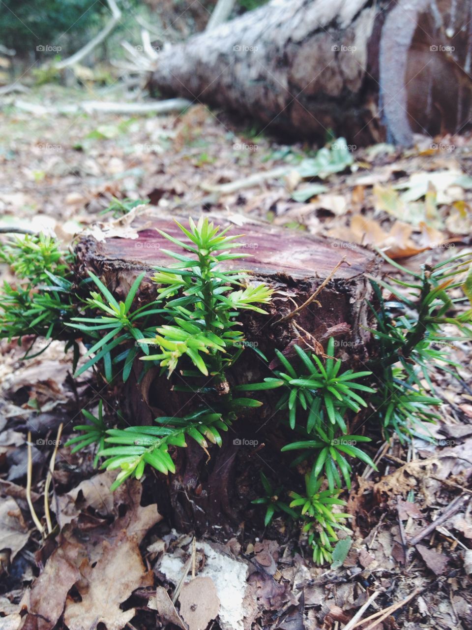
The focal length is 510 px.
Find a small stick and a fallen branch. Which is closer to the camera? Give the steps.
Small stick: pixel (50, 479), depth ≈ 33.8 cm
Fallen branch: pixel (107, 107), depth ≈ 119.4 cm
Comparison: 33.8 < 119.4
Answer: small stick
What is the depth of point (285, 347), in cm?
26.2
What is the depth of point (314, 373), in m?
0.254
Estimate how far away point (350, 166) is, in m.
0.635
